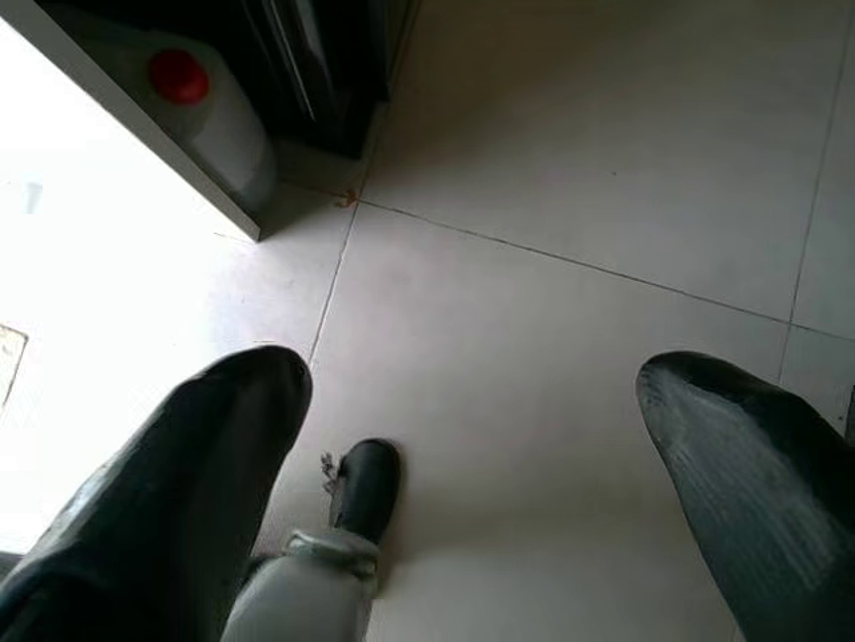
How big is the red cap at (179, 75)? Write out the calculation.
Physical size ≈ 4.6 cm
Endpoints: (179, 50), (179, 103)
Apparent size = 103 - 50 = 53 px
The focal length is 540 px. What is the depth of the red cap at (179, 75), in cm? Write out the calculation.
Depth = focal length × physical size / apparent size = 540 × 4.6 / 53 = 46.9 cm
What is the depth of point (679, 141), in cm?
81.3
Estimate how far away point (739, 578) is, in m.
0.072
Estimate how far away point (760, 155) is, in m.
0.812
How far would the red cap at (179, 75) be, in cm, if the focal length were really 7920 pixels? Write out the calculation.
Depth = focal length × physical size / apparent size = 7920 × 4.6 / 53 = 687.4 cm
